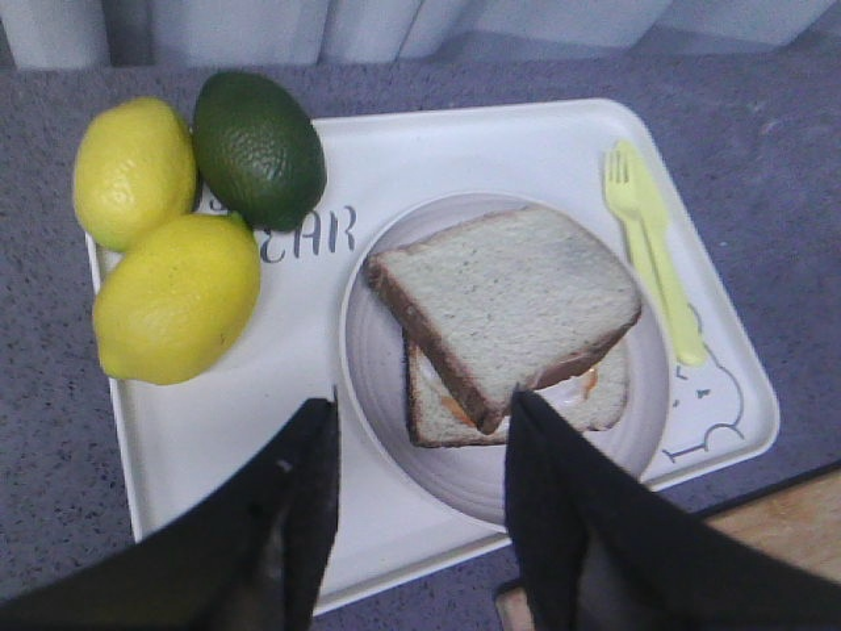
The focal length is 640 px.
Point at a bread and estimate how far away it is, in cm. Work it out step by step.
Location: (513, 299)
Opposite edges: (459, 225), (571, 375)
Size in the image = sqrt((571 - 459)^2 + (375 - 225)^2) = 187 px
True size: about 10.5 cm
Distance = focal length * true size / size in the image = 640 * 10.5 / 187 = 35.9 cm
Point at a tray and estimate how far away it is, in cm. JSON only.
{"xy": [185, 434], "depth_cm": 31.2}
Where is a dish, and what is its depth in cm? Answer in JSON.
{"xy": [463, 479], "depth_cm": 34.4}
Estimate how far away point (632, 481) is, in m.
0.084
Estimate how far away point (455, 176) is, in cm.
42.3
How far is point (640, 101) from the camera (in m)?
0.509
